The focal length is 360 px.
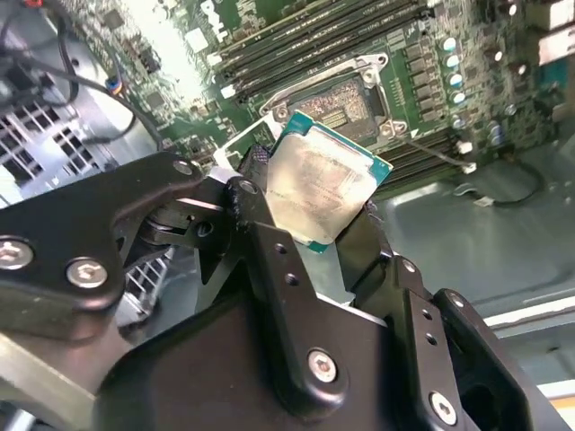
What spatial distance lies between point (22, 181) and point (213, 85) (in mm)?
149

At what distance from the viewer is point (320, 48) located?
25.1 cm

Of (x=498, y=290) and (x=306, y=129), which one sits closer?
(x=306, y=129)

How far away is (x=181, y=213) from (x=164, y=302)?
0.931ft

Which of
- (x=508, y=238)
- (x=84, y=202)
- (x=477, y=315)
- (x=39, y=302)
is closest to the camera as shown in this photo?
(x=39, y=302)

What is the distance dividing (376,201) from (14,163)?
0.283 m

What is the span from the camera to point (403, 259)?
12.3cm

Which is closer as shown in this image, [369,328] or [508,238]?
[369,328]

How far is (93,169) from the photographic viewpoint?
0.308 meters

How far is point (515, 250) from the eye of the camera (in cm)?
23.3

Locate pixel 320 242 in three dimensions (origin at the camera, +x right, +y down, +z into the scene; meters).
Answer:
(0.015, 0.013, 0.156)

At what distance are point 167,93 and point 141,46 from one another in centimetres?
3.7

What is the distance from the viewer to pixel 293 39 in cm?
24.7

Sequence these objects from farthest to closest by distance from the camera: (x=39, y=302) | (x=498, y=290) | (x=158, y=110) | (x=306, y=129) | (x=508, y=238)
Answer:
1. (x=158, y=110)
2. (x=508, y=238)
3. (x=498, y=290)
4. (x=306, y=129)
5. (x=39, y=302)

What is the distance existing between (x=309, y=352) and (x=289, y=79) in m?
0.236

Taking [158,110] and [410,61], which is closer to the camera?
[410,61]

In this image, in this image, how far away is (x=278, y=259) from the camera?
0.082 metres

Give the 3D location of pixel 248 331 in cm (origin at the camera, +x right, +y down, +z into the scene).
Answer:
(-0.7, 2.3, 7.0)

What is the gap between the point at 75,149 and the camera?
0.296 m

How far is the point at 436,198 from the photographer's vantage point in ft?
1.007

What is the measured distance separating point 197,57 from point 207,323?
0.784ft

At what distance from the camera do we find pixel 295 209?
0.482 feet

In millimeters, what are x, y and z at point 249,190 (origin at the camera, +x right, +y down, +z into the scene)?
(-12, -7, 113)
